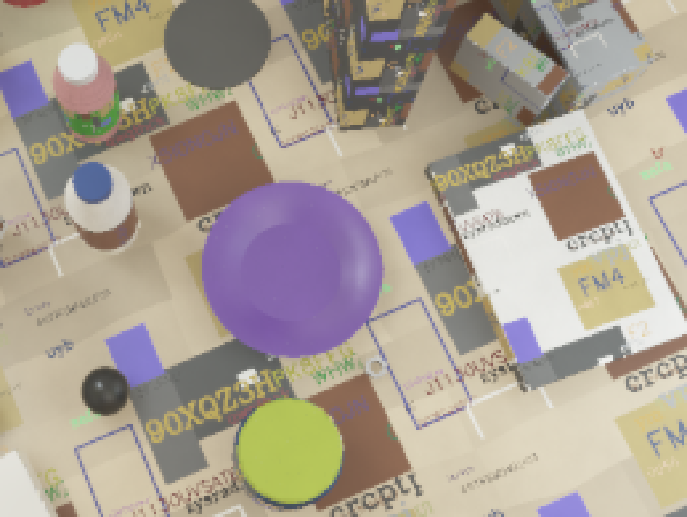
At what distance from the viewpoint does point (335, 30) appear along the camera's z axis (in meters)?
0.966

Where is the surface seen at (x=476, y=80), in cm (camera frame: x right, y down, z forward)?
(11.2, -15.3, 102.0)

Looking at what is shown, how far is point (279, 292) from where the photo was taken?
968mm

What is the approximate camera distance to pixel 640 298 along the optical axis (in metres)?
0.979

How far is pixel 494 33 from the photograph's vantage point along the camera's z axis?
972mm

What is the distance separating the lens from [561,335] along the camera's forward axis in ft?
3.167

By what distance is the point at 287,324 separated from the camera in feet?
3.152

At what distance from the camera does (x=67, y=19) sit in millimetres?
1012

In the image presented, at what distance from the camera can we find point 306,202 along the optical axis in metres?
0.980

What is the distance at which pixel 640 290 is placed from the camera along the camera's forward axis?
38.60 inches
